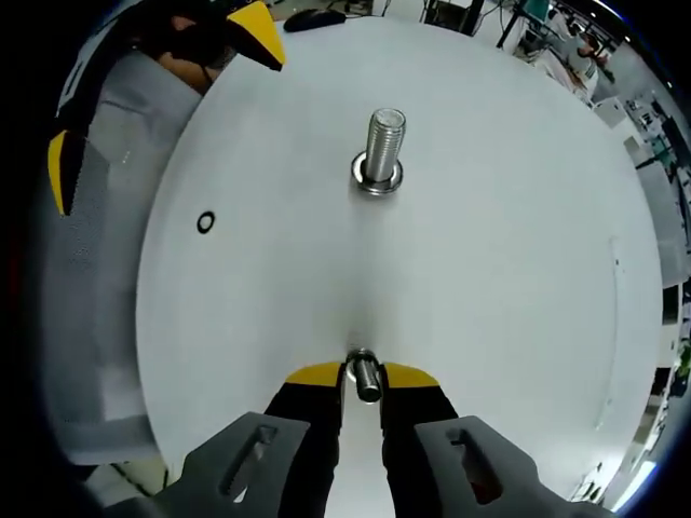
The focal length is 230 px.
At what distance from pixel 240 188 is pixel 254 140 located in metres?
0.051

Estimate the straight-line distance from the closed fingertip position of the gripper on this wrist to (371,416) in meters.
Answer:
0.042

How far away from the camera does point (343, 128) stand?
0.172 m

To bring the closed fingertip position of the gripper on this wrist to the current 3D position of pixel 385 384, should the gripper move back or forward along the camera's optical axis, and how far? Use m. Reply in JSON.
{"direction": "back", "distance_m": 0.041}

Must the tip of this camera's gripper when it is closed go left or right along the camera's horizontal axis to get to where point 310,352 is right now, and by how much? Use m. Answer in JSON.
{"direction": "left", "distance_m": 0.032}

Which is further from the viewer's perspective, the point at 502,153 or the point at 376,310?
the point at 502,153

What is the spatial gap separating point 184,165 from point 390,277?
22.2cm

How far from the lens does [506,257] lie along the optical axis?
153 mm

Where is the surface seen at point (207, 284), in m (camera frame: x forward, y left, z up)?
(0.145, 0.108, -0.015)

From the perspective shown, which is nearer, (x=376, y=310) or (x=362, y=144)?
(x=376, y=310)

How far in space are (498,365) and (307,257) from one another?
163 mm

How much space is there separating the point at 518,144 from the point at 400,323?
0.233 m

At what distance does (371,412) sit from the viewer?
0.130m

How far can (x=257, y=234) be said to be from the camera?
153 millimetres

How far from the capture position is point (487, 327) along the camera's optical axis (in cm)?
14.3

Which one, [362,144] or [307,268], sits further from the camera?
[362,144]

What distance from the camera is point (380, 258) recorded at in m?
0.151

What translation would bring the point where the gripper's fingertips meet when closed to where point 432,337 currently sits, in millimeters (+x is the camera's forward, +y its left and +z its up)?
(16, -48, 13)

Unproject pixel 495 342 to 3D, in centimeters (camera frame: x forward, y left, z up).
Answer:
(14.0, -10.5, -5.9)

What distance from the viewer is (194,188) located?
0.529 ft

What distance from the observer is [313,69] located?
19.4 cm

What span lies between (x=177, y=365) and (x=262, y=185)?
164 mm

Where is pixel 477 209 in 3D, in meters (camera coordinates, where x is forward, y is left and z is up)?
(0.160, -0.099, 0.043)

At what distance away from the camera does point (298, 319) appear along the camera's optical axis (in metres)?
0.142

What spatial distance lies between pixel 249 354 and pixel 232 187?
0.130 metres
